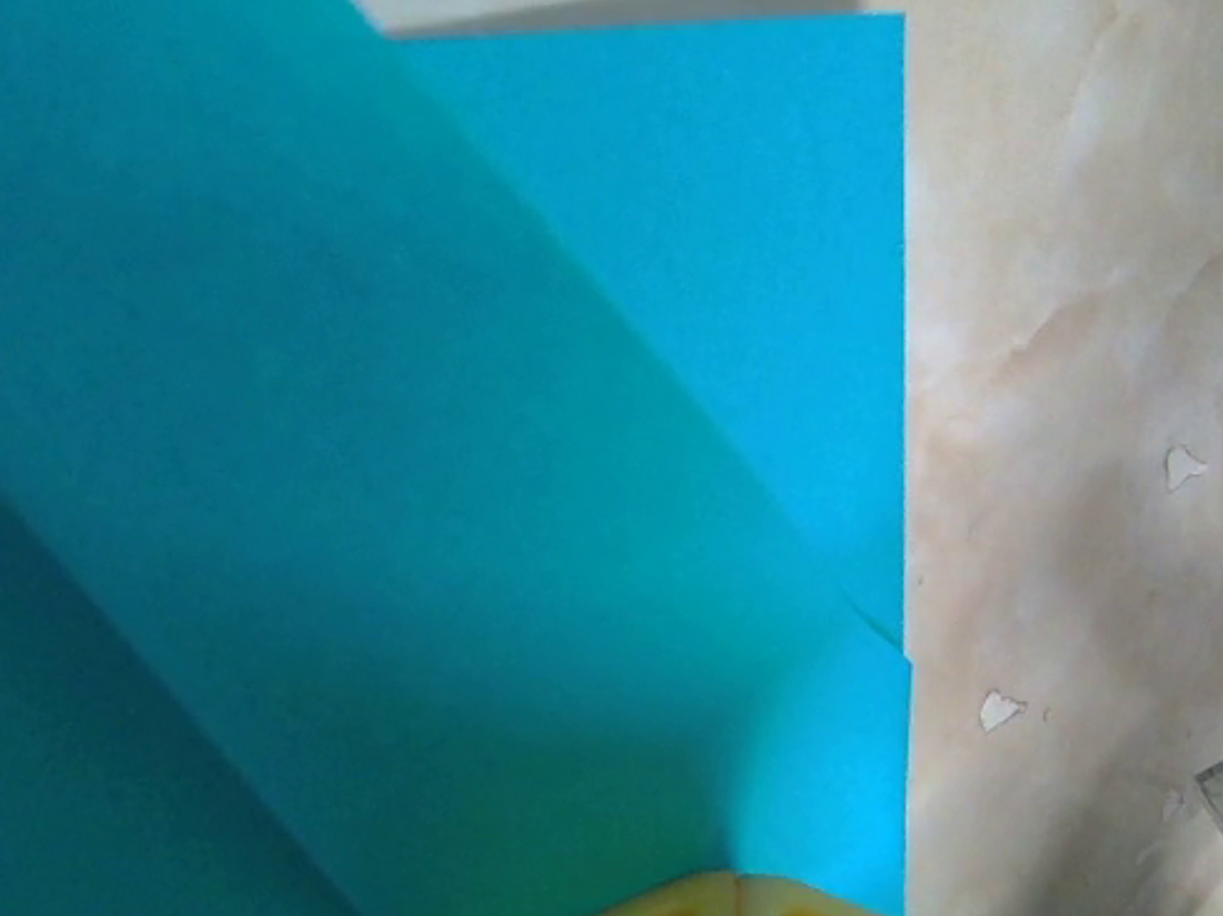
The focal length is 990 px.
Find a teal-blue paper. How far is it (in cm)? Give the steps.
Location: (320, 415)
Endpoints: (154, 670), (599, 292)
Size in the image = √((599 - 154)² + (670 - 292)²) = 584 px
Physical size ≈ 3.5 cm
Distance from the camera = focal length · physical size / size in the image = 990 · 3.5 / 584 = 5.9 cm
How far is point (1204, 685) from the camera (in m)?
0.182
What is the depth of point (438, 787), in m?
0.067
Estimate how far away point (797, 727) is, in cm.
9.4
